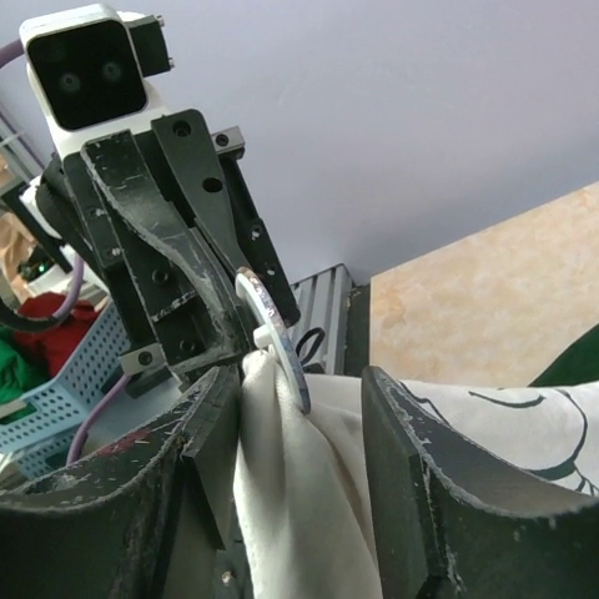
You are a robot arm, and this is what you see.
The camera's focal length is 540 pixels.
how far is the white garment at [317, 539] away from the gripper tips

approx 4.2 cm

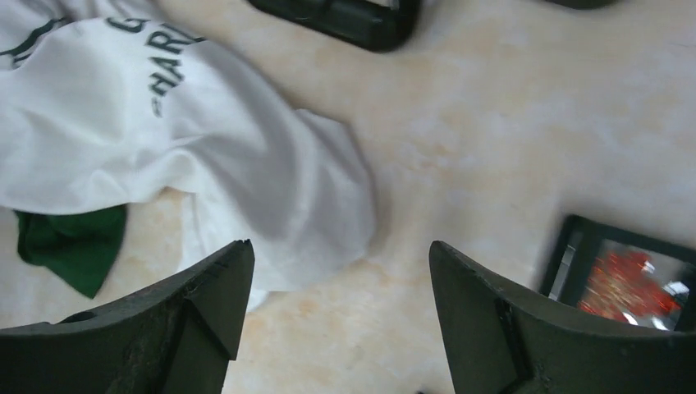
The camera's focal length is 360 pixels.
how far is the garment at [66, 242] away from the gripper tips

approx 27.1 cm

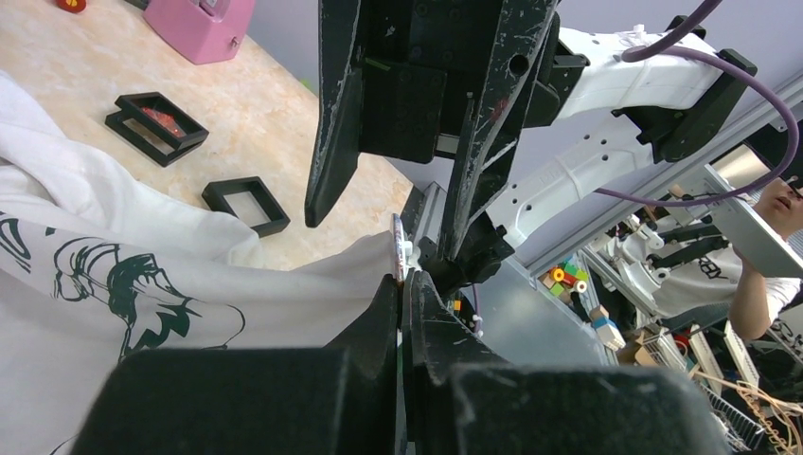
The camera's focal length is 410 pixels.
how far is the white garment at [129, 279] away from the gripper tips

approx 15.4 cm

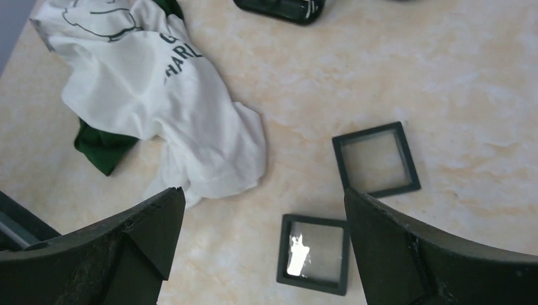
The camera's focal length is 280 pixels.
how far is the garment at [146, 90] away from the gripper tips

approx 32.9 cm

